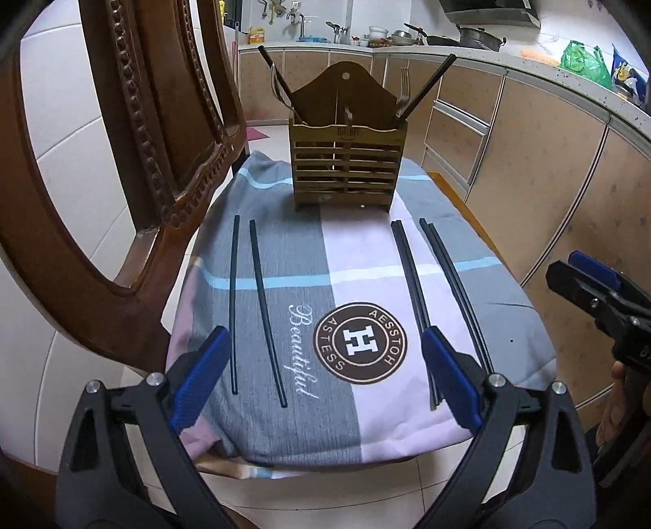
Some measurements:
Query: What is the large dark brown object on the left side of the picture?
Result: It is the carved wooden back of a chair.
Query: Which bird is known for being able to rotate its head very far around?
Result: The owl.
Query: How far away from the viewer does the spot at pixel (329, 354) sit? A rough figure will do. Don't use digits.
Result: Two hundred three millimetres.
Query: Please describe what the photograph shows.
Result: The photograph shows a kitchen in which a chair with a fabric-covered seat holds a slatted utensil holder and several dark chopsticks, with blue-tipped black gripper jaws in the foreground.
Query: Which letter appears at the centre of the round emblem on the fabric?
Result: The letter H.
